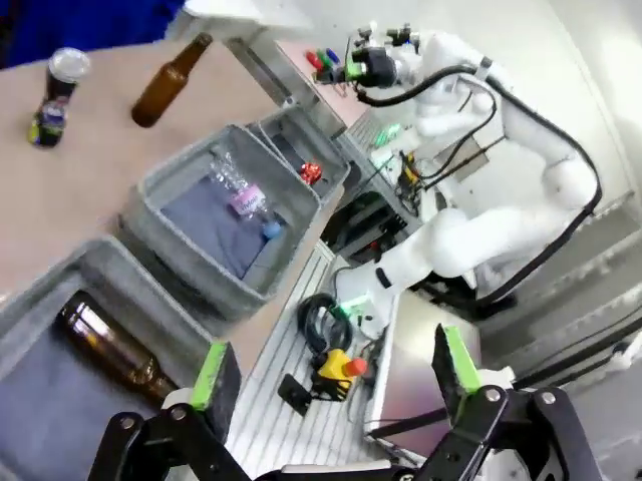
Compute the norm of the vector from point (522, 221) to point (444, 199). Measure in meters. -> 1.89 m.
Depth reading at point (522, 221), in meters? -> 0.73 m.
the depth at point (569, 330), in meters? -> 2.58 m.
